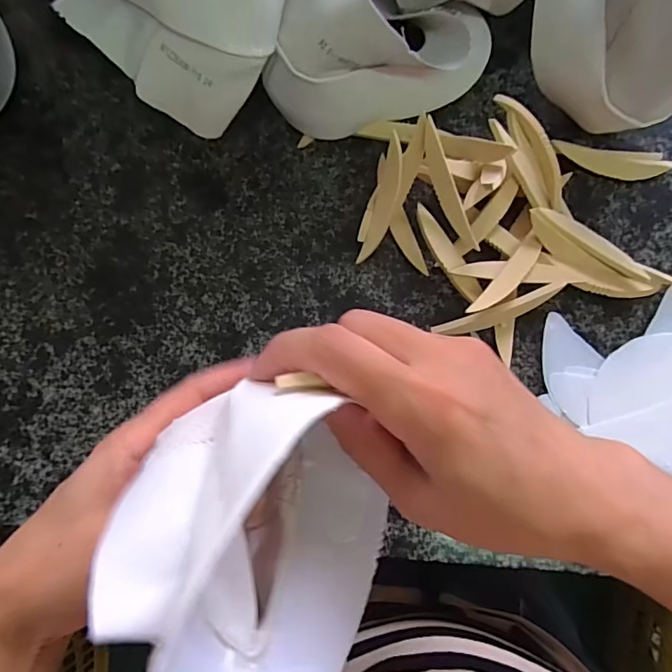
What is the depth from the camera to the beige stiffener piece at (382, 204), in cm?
30.2
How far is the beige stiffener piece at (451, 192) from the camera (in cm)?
29.0
